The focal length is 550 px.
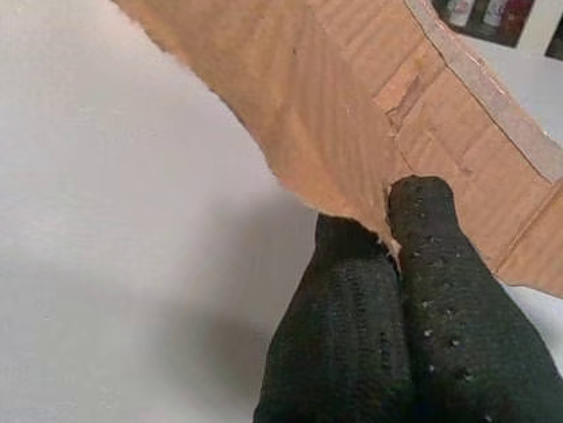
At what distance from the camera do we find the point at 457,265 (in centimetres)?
6.7

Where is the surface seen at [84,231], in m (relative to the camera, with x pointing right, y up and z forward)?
(-0.076, -0.008, 0.222)

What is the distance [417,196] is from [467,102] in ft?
0.280

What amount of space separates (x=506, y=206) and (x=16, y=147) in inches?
8.61

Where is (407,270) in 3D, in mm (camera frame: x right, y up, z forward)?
(16, -8, 69)

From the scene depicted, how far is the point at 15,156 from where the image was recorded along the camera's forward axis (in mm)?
260

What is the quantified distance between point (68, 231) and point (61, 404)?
0.245ft

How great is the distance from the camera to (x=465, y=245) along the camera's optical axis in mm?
72

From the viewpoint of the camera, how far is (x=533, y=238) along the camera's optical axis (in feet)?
0.530

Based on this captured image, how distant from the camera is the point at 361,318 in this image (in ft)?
0.203

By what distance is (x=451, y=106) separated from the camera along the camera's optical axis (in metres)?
0.157

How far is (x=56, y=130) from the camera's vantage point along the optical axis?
11.19 inches

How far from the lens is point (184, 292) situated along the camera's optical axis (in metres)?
0.202

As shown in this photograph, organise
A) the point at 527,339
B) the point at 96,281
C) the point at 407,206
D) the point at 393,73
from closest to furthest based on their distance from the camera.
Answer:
the point at 527,339 < the point at 407,206 < the point at 393,73 < the point at 96,281

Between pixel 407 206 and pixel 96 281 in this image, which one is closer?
pixel 407 206

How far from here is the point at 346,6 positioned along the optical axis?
5.65 inches

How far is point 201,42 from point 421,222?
4.0cm

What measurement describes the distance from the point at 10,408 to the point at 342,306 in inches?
5.40

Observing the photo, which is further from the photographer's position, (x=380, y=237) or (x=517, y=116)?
(x=517, y=116)

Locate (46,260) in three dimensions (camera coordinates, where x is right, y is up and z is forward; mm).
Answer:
(-84, -17, 208)

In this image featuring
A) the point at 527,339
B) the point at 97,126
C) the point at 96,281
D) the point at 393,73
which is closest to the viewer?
the point at 527,339

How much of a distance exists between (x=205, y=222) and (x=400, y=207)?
0.159m

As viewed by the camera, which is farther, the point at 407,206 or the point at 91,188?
the point at 91,188
